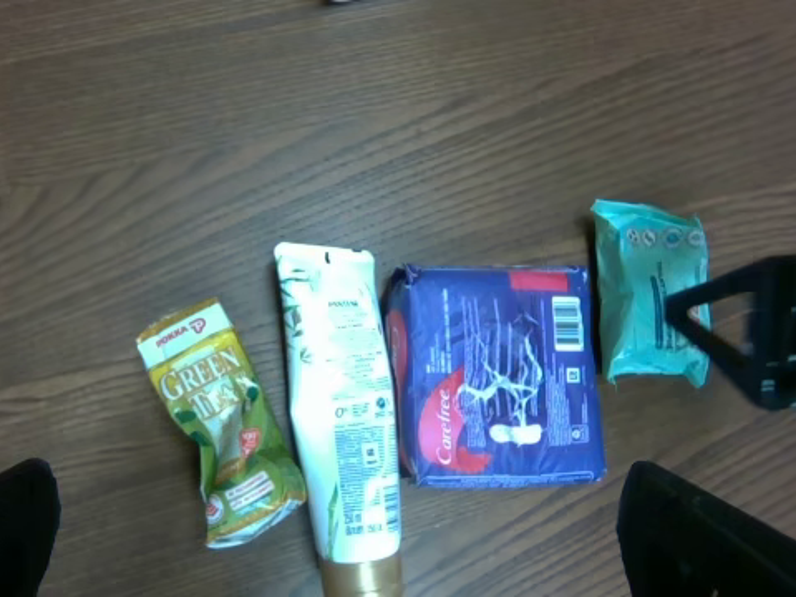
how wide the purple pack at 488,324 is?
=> 0.118 m.
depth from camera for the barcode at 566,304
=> 0.321 m.
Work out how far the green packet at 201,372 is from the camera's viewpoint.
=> 0.300 m.
